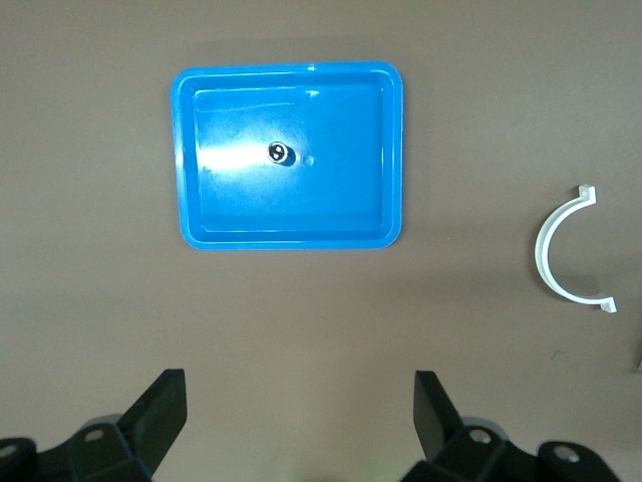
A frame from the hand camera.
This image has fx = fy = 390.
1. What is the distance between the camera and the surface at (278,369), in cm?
It's about 65.0 cm away.
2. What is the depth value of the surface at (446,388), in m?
0.642 m or so.
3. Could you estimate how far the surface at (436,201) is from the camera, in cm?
I'd estimate 59.2 cm.
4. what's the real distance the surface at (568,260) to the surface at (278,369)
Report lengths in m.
Roughly 0.493 m in a straight line.
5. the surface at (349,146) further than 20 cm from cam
Yes
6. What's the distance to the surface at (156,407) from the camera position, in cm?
The surface at (156,407) sits about 12.5 cm away.
